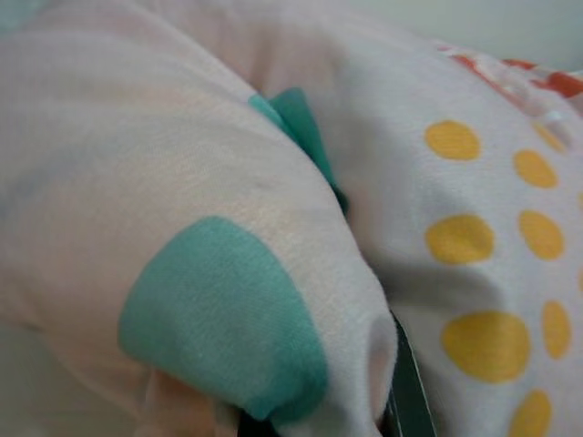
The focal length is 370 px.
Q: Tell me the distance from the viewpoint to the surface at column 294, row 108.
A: About 10.1 centimeters from the camera.
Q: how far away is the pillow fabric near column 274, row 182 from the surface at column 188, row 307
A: About 2.5 centimeters, straight-line.
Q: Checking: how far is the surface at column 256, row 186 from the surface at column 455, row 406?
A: 5.5 centimeters or so.
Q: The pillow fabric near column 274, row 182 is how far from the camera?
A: Its depth is about 6.6 centimeters.
